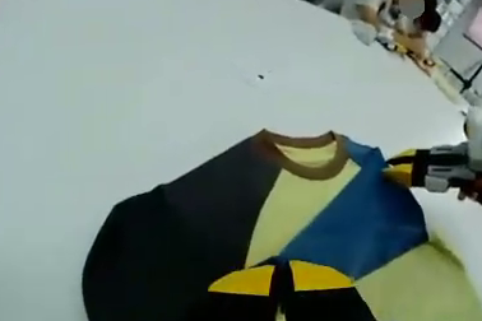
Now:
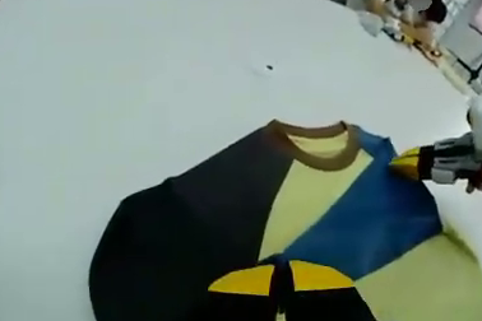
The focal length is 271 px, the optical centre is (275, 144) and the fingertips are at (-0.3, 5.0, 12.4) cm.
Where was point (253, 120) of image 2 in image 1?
[243, 129]
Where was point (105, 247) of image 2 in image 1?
[98, 252]
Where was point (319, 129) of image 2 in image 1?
[307, 139]
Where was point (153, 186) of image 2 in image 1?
[145, 192]
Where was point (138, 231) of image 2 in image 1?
[129, 237]
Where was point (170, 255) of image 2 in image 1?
[161, 260]
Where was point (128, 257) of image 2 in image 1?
[120, 262]
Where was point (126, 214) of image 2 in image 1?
[118, 220]
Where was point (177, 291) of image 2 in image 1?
[170, 295]
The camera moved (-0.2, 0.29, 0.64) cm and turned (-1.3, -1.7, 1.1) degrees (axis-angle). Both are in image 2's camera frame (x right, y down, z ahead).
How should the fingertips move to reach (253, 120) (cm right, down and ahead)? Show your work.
Match in image 1: (243, 129)
Lens distortion: small
Without the rotation = (243, 129) rotated by (1.3, 1.7, -1.1) degrees = (251, 123)
Disparity in y = 123 - 120 = 3 px, too small to triangulate
Estimated depth: about 30.2 cm
Right of the camera = (x - centre x) * depth / focal length = (253 - 275) * 30.2 / 271 = -2.5 cm
Down from the camera = (y - centre y) * depth / focal length = (120 - 144) * 30.2 / 271 = -2.7 cm
From the fingertips = (right, down, depth) - fingertips = (-2.5, -2.7, 30.2) - (-0.3, 5.0, 12.4) = (-2.2, -7.7, 17.8) cm
Would the fingertips close on that exact spot? no
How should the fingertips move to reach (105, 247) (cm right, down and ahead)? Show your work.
Match in image 1: (98, 252)
Lens distortion: too large to triangulate
Estimated depth: about 13.9 cm
Right of the camera: about -10.9 cm
Down from the camera: about 6.6 cm
From the fingertips = (right, down, depth) - fingertips = (-10.9, 6.6, 13.9) - (-0.3, 5.0, 12.4) = (-10.6, 1.6, 1.5) cm
Would the fingertips close on that exact spot? no
